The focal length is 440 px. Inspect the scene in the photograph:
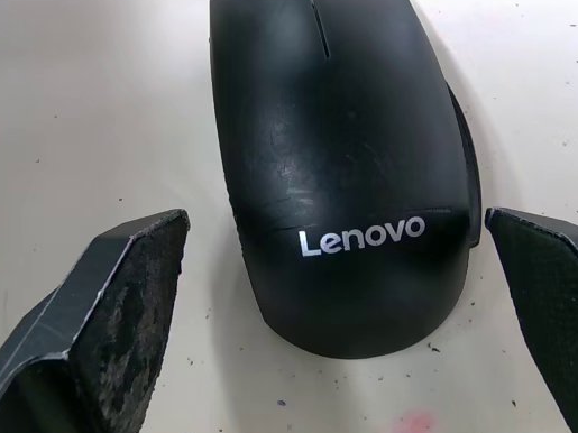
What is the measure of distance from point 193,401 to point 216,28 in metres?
0.100

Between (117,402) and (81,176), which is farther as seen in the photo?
(81,176)

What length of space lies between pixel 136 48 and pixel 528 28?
138 mm

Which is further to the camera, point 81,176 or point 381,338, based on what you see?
point 81,176

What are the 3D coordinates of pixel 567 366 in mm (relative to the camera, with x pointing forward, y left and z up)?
(72, -46, -25)

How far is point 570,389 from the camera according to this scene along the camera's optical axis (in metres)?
0.072

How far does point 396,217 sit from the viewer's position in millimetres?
89

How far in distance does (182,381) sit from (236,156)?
0.175ft

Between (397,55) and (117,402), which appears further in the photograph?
(397,55)

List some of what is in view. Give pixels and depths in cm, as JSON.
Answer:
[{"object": "glossy black mouse cover", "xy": [336, 143], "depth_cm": 9.6}]

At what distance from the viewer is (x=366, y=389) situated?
0.098 m

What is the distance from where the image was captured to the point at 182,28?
0.155 m

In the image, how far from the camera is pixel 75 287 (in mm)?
62

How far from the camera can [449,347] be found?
10.1cm

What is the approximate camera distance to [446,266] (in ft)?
0.308

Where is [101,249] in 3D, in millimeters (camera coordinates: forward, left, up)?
(69, 30, -5)

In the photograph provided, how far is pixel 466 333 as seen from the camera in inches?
4.02
